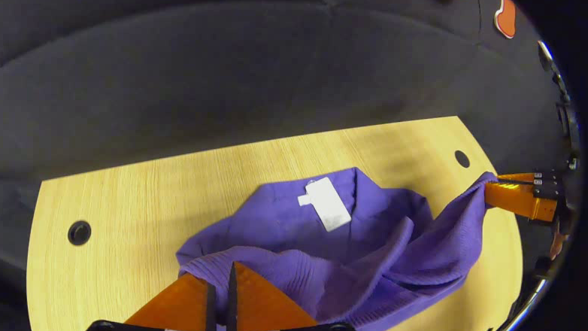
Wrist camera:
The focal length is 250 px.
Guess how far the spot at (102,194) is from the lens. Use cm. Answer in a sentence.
Seen from the camera, the spot at (102,194) lies at a depth of 35.3cm.
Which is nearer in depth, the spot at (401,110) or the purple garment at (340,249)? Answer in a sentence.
In this photo, of the spot at (401,110) and the purple garment at (340,249), the one closer to the camera is the purple garment at (340,249).
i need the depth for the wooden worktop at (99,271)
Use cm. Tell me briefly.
The wooden worktop at (99,271) sits 26.7cm from the camera.
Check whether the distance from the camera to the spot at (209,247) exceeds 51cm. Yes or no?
No.
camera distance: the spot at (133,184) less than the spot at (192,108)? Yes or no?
No.
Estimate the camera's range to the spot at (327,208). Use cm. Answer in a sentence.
The z-distance from the camera to the spot at (327,208) is 41.0cm.
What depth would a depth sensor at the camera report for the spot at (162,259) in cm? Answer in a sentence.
The range from the camera to the spot at (162,259) is 31.1cm.
